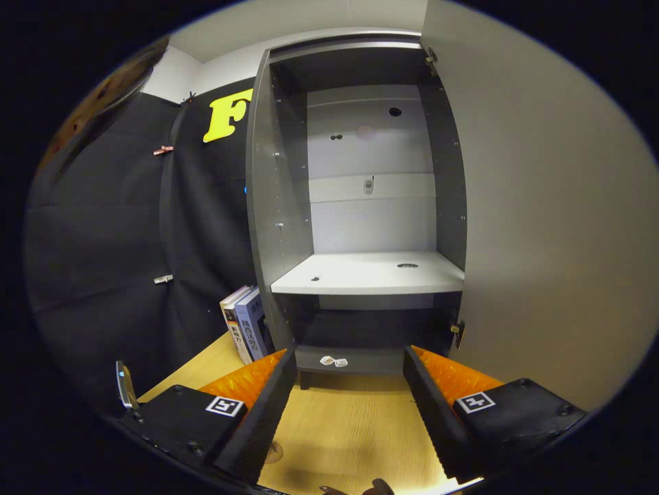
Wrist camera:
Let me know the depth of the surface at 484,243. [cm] Maybe 24.8 cm.
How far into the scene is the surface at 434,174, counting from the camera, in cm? Approximately 49.3 cm.
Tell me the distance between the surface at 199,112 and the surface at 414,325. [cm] Approximately 137.5 cm.
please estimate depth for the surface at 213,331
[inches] Maybe 34.4 in.
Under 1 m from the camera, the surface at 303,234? Yes
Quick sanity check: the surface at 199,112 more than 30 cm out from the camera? Yes
